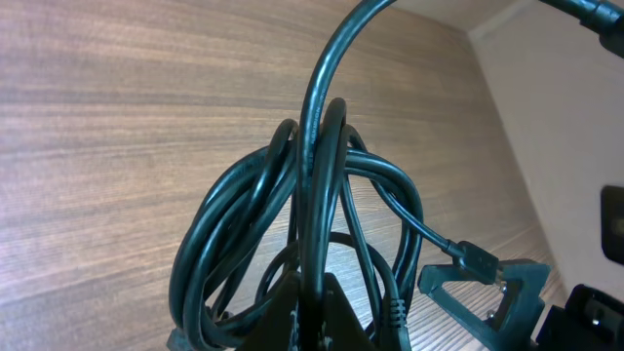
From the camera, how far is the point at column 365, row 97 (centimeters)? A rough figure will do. 50
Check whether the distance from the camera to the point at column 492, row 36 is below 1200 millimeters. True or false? True.
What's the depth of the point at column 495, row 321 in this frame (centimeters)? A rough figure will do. 20
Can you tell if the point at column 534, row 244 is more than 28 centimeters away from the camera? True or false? True.
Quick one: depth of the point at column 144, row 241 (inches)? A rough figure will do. 11
